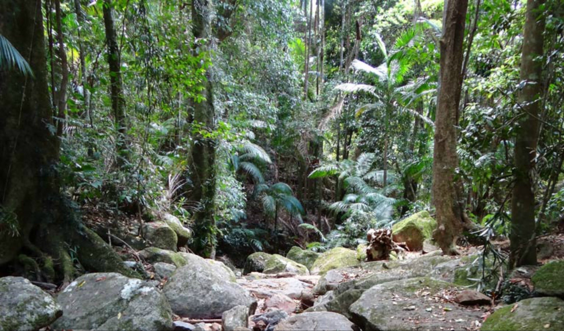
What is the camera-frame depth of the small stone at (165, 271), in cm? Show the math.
Edges: (152, 268), (176, 268)
True span parallel to the image plane ≈ 31.0 cm
Apparent span = 176 - 152 = 24 px
Focal length ≈ 380 px
Depth = focal length · true span / apparent span = 380 · 31.0 / 24 = 490.8 cm
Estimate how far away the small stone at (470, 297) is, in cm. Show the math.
Edges: (453, 299), (491, 299)
True span parallel to the image plane ≈ 34.5 cm
Apparent span = 491 - 453 = 38 px
Depth = focal length · true span / apparent span = 380 · 34.5 / 38 = 345.0 cm
